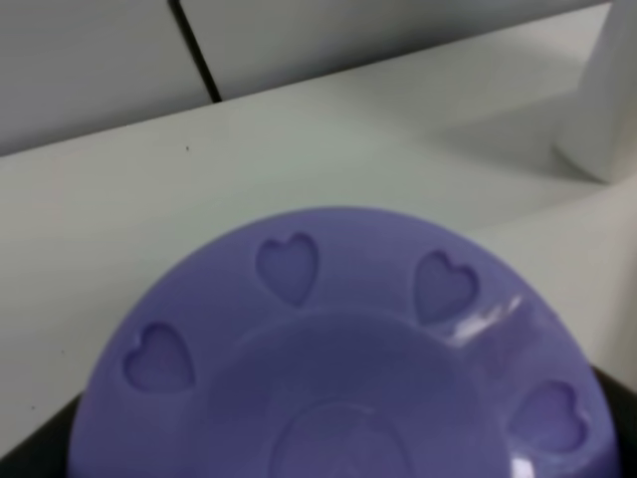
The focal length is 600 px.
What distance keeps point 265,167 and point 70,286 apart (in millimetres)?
73

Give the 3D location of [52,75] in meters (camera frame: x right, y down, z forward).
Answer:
(-0.095, -0.059, 0.214)

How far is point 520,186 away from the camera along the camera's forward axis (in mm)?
190

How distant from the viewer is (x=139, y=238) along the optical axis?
7.72 inches

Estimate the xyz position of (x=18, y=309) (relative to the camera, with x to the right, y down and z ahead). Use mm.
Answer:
(-95, 21, 191)

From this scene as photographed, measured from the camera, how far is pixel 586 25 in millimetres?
219

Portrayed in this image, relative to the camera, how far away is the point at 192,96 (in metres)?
0.23

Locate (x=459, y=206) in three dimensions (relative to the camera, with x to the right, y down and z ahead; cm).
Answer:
(4.3, -1.1, 18.9)

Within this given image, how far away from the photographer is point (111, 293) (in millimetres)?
190

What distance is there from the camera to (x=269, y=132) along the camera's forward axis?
0.21 m

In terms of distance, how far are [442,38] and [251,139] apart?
90mm

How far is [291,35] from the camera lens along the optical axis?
221mm

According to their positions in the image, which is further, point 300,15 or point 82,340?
point 300,15

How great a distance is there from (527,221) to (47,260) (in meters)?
0.15

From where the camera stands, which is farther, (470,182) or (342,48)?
(342,48)

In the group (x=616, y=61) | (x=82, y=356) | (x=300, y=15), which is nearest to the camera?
(x=616, y=61)

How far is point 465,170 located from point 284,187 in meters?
0.06

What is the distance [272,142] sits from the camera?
0.21 metres

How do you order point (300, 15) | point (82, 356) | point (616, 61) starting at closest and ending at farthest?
point (616, 61)
point (82, 356)
point (300, 15)

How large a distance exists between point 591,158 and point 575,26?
60 millimetres

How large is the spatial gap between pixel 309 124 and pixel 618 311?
11.4cm

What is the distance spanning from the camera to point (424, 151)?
20.1 centimetres

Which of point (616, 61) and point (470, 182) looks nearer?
point (616, 61)
